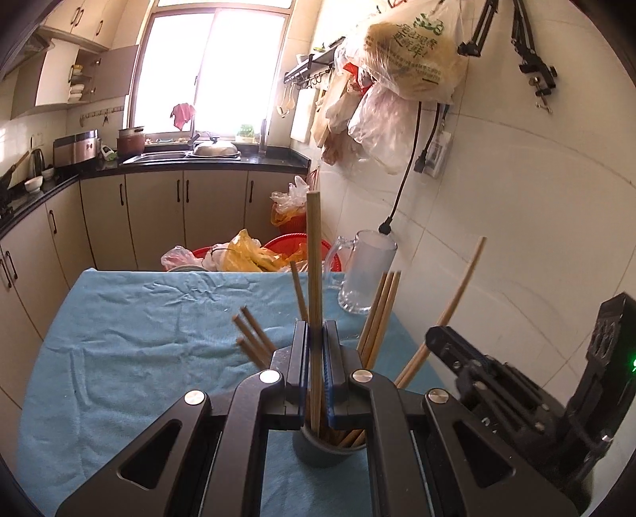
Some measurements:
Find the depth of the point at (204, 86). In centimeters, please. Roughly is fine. 131 centimeters
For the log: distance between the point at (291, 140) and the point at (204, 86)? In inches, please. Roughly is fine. 32 inches
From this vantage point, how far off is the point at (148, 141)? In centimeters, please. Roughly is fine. 135 centimeters
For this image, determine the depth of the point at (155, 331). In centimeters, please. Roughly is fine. 33 centimeters
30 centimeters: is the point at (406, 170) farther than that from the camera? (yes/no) yes
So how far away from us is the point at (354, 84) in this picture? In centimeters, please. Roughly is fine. 62 centimeters
